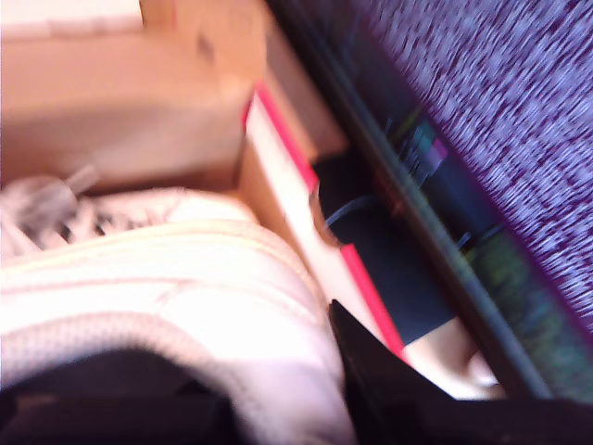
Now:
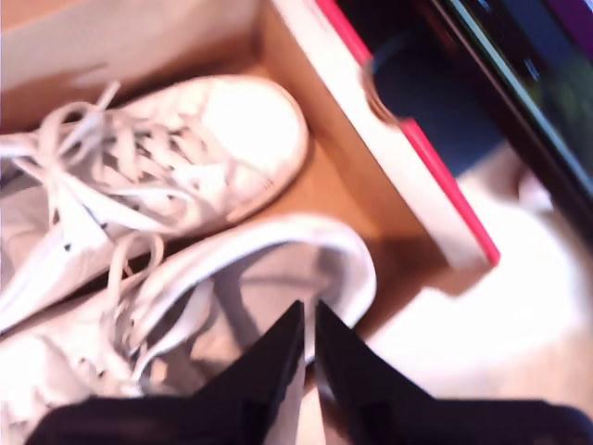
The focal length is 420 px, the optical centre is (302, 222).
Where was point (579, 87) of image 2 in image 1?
[504, 255]
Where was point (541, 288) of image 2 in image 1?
out of view
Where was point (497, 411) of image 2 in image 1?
on the gripper
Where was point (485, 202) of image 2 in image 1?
[432, 369]
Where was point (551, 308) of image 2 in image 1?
out of view
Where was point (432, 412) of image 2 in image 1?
on the gripper
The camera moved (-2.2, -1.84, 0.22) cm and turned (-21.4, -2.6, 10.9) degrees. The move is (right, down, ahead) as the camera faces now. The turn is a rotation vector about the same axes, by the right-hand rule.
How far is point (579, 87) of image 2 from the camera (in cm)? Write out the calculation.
Same point in image 1: (504, 255)
Lens distortion: small
With the camera's turn undone = (504, 255) rotated by (21.4, 2.6, -10.9) degrees = (528, 49)
Shift in x = 528 - 579 = -51 px
Pixels from centre = 528 - 302 = 226 px
Depth = (focal length * move right - pixels from centre * move ahead) / shift = (420 * (-2.2) - 226 * 0.22) / (-51) = (-924 - 49.72) / (-51) = -973.72 / (-51) = 19.1 cm
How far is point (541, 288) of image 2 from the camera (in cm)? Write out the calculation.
Same point in image 1: out of view, so can't triangulate
Depth ~ 34.7 cm
